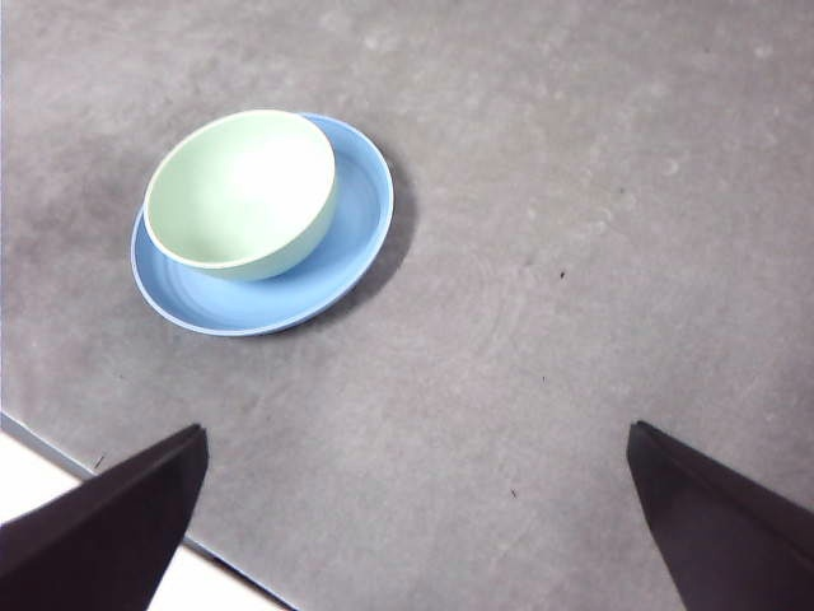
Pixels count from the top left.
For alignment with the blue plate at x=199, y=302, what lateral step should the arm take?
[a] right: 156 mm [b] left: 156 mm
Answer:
b
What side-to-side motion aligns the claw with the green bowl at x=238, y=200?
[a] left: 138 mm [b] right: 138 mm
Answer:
a
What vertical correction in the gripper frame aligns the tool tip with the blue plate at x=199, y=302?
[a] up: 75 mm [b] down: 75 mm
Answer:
b
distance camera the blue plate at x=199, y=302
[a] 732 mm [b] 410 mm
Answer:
b
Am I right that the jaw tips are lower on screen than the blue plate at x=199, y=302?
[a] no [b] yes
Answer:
b
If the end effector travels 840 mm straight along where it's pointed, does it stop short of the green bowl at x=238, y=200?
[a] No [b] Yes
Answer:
a
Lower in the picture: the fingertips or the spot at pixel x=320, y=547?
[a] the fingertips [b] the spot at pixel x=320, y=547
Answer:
b
